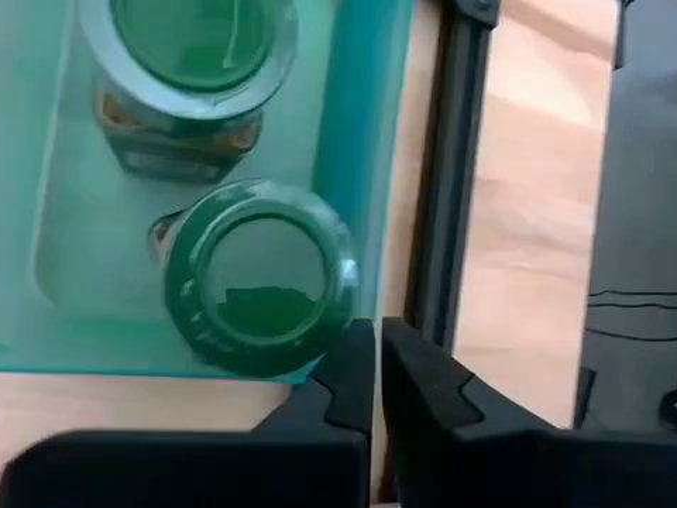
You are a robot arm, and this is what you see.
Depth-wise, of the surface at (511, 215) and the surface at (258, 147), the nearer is the surface at (258, 147).
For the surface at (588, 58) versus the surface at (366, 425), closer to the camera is the surface at (366, 425).
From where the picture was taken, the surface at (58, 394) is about 180 mm away.
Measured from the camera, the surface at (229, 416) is 207 mm away.
